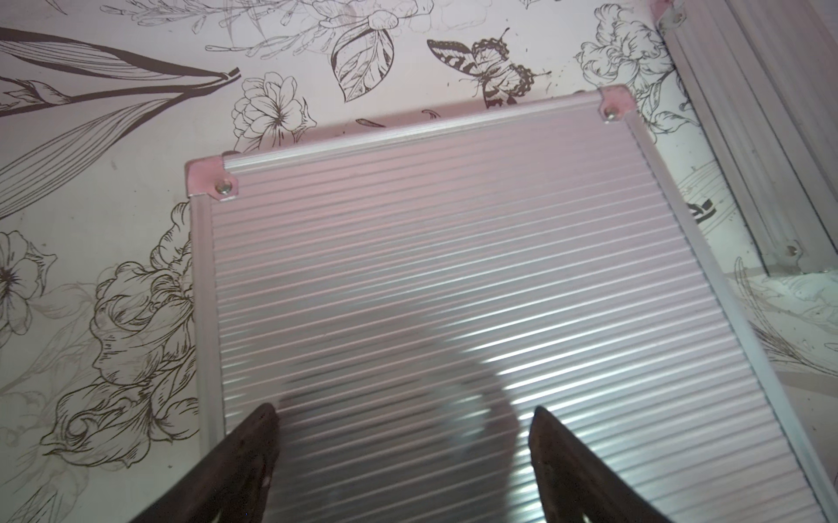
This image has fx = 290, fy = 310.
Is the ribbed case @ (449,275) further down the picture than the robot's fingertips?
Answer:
No.
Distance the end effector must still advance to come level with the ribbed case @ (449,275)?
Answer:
3.7 cm from the fingertips.
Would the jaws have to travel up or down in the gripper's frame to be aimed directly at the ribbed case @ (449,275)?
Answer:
It's up in the gripper's frame.
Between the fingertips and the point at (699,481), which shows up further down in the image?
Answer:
The point at (699,481) is further down in the image.
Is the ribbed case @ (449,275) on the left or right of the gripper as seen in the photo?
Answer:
Should be right.
